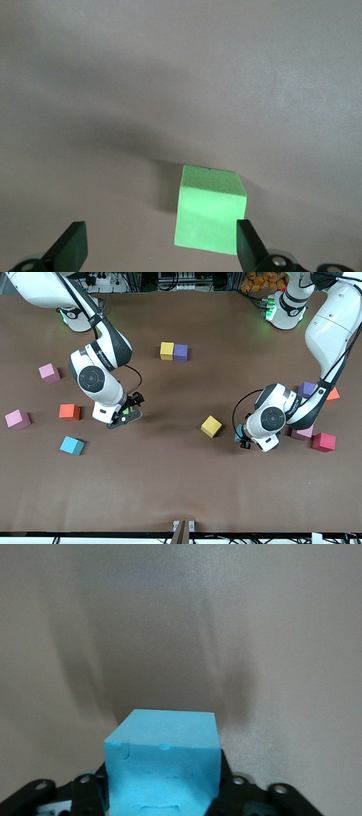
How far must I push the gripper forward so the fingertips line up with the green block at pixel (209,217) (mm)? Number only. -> 62
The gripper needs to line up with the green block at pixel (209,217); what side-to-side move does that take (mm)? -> right: 39
